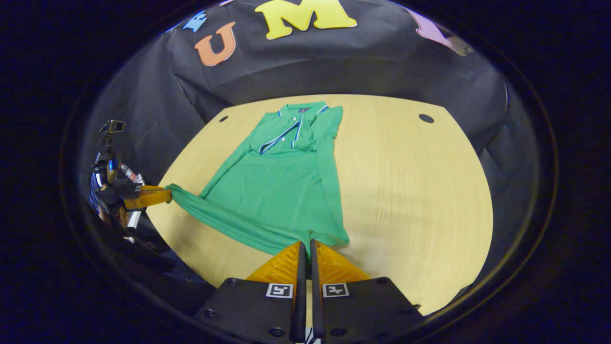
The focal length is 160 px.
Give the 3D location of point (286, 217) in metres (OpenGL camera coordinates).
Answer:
(-0.035, -0.082, -0.258)

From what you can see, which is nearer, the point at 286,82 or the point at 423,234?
the point at 423,234

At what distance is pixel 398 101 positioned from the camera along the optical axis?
0.42 m

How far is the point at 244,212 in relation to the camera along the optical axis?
0.28 metres

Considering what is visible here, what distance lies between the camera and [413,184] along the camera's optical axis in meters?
0.23

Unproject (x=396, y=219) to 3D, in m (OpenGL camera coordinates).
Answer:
(0.144, -0.079, -0.205)

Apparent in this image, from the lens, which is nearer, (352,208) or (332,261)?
(332,261)

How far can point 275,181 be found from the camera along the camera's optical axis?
31.4cm

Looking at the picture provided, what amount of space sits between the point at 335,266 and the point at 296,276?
3.0 cm

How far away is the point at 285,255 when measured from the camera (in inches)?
4.29

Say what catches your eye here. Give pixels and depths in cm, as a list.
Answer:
- table [411, 191]: 22.6 cm
- shirt [281, 186]: 30.2 cm

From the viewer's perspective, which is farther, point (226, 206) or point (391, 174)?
point (226, 206)

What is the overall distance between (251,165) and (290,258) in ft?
1.01

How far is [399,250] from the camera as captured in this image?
0.568ft

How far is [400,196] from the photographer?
8.95 inches

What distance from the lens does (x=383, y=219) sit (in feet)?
0.70

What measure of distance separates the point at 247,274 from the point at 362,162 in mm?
324

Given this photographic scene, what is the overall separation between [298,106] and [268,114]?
0.390 ft
